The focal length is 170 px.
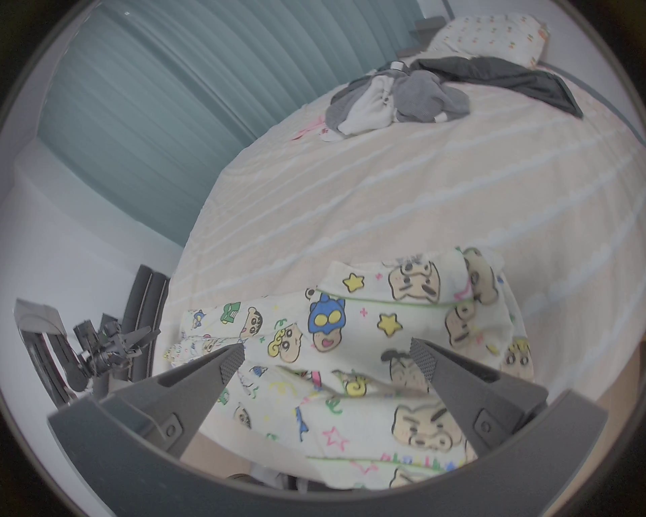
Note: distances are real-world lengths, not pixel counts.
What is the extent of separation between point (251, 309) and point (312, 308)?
0.125m

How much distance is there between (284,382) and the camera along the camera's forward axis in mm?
149

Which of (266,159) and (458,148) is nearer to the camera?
(458,148)

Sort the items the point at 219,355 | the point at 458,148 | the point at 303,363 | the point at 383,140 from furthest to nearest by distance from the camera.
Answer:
the point at 383,140 > the point at 458,148 > the point at 303,363 > the point at 219,355

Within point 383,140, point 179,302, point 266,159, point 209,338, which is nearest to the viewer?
point 209,338

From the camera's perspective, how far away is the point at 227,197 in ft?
2.097

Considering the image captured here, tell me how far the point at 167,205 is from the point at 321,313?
216.5cm

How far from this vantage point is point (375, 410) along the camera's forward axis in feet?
0.331

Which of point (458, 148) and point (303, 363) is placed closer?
point (303, 363)

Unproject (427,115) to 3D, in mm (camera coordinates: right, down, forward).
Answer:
(195, -267, 235)

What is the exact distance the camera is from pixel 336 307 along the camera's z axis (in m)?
0.164

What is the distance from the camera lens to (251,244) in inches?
13.80

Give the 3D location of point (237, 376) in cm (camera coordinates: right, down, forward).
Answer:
(-12.3, 17.0, 20.8)

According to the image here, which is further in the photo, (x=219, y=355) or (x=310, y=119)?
(x=310, y=119)

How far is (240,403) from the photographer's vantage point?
0.189 metres

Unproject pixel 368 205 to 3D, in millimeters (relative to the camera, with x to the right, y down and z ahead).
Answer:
(63, -74, 230)

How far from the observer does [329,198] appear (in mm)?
283

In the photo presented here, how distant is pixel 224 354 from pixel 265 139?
1.132 metres

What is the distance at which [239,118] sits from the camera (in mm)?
1017

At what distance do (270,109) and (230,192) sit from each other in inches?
36.10

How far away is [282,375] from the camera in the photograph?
0.157 meters

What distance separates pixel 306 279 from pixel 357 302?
0.089m

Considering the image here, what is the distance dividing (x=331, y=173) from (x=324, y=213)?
0.103m
